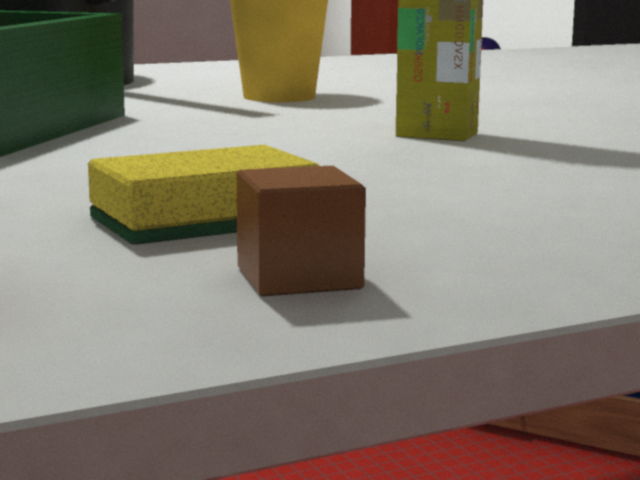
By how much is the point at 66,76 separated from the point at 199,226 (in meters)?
0.303

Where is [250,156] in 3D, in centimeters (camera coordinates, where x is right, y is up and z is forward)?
(-3.3, 4.0, 54.6)

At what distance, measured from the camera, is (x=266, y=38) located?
918 mm

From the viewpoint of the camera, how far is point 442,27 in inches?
29.33

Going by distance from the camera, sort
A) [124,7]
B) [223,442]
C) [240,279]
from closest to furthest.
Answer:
1. [223,442]
2. [240,279]
3. [124,7]

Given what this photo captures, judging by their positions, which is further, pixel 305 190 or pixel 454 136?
pixel 454 136

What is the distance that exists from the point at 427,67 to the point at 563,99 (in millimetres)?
250

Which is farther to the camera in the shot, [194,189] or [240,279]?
[194,189]

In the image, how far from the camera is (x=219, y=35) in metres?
5.279

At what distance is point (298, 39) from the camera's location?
3.023 feet

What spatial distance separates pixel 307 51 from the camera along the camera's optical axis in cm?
93.0

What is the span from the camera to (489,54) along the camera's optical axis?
4.429ft

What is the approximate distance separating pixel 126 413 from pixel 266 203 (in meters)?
0.114

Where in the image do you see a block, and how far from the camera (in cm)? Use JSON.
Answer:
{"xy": [300, 230], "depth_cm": 42.1}

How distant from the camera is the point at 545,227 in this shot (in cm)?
53.1

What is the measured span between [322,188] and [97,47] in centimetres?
43.6

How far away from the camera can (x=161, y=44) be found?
193.13 inches

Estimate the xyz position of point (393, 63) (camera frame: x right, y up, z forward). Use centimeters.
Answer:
(7.9, 19.0, 124.3)
